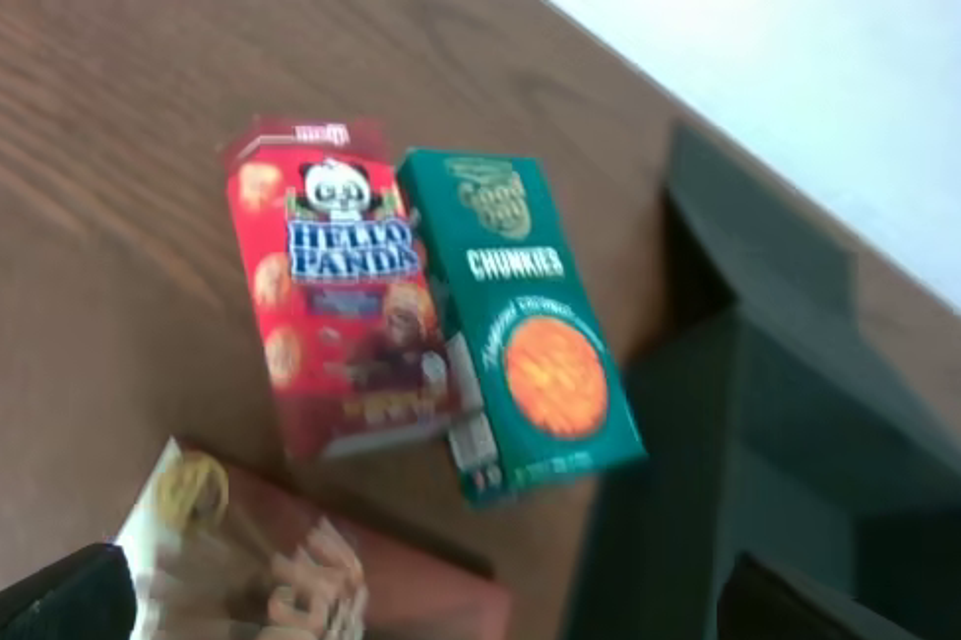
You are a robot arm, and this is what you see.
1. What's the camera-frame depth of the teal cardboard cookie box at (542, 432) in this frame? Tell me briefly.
273 millimeters from the camera.
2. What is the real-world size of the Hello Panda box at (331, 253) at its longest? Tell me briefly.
Roughly 142 millimeters at its longest.
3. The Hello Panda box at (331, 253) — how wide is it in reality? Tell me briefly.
Roughly 73 millimeters.
